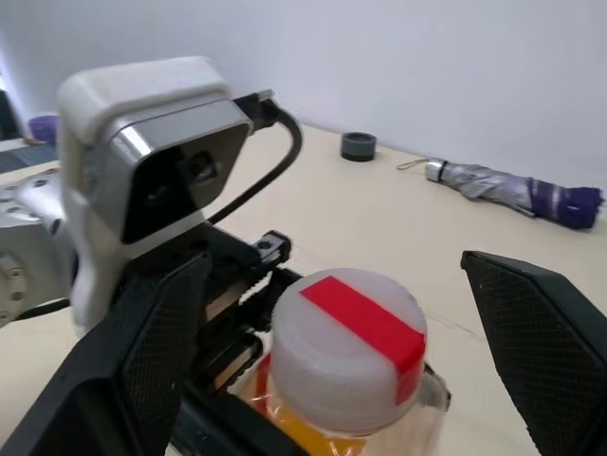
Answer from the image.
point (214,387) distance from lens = 13 centimetres.
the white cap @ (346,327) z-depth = 9 centimetres.
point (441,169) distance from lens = 57 centimetres.
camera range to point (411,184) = 58 centimetres.
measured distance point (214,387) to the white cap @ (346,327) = 7 centimetres.
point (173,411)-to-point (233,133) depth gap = 4 centimetres.
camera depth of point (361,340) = 9 centimetres.
